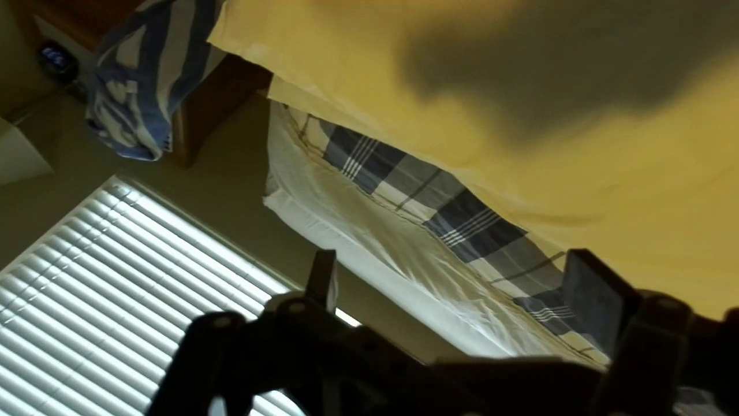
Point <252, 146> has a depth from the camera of 75.1 inches.
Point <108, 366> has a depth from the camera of 55.5 inches.
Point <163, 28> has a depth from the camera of 47.8 inches.
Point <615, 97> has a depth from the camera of 11.3 inches.
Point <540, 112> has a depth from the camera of 12.3 inches.
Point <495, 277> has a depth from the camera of 41.8 inches.
